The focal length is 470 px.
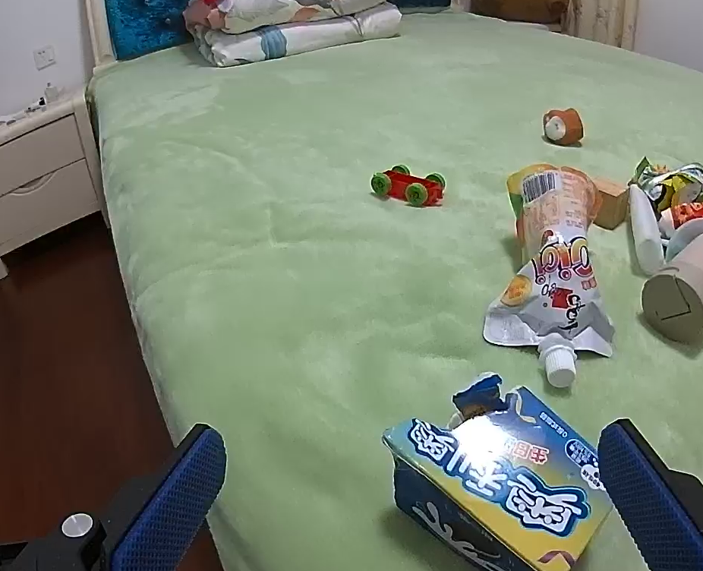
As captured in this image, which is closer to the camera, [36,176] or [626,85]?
[626,85]

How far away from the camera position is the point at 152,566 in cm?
7.2

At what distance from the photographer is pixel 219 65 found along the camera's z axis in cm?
125.2

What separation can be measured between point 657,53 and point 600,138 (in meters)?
1.898

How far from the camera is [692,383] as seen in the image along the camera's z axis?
8.61 inches

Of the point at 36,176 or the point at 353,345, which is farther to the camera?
the point at 36,176

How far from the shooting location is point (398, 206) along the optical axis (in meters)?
0.402

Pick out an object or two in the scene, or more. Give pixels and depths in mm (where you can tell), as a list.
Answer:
- green wrapper (677,184): 336 mm
- beige tumbler (692,286): 222 mm
- wooden block (610,203)
- bedside table (32,172): 1271 mm
- spouted drink pouch (552,263): 250 mm
- green bed (297,233): 382 mm

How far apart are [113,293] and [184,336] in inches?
44.16

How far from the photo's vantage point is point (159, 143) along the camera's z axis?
648mm

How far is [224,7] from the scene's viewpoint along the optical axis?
44.90 inches

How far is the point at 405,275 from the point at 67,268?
148.2 cm

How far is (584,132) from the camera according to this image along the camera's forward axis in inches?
22.60

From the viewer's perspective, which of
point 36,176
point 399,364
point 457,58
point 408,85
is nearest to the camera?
point 399,364

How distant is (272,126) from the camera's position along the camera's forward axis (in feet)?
2.134

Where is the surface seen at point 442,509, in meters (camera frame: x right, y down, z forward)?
(0.031, 0.082, 0.156)

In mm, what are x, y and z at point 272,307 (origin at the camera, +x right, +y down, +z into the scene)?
(-52, 14, 308)

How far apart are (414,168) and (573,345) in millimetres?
290
